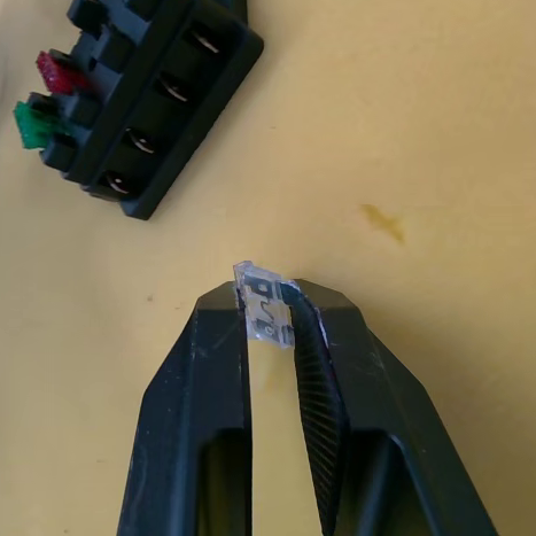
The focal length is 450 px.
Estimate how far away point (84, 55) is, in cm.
13.2
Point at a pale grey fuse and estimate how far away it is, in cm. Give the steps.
Pixel: (268, 310)
Opposite edges: (259, 268), (269, 340)
Apparent size = √((269 - 259)² + (340 - 268)²) = 73 px
Actual size ≈ 1.7 cm
Depth = focal length · actual size / apparent size = 450 · 1.7 / 73 = 10.5 cm
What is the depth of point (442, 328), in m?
0.080
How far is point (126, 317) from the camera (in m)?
0.146
